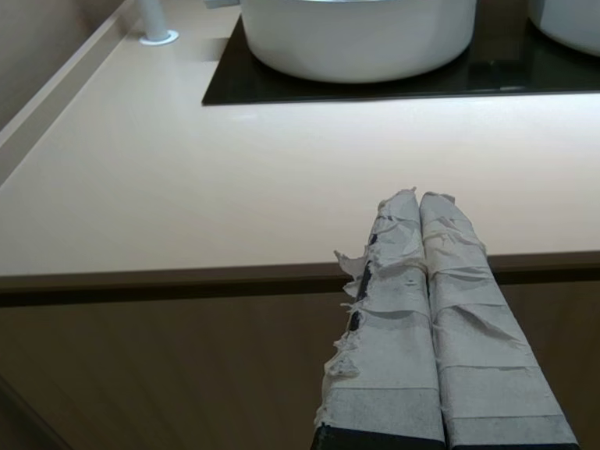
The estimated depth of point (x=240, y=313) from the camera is 18.7 in.
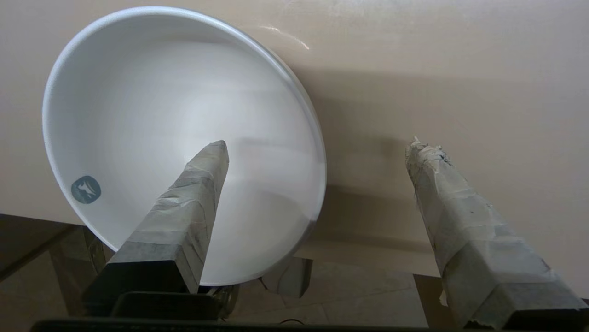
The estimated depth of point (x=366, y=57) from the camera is 6.0 in.
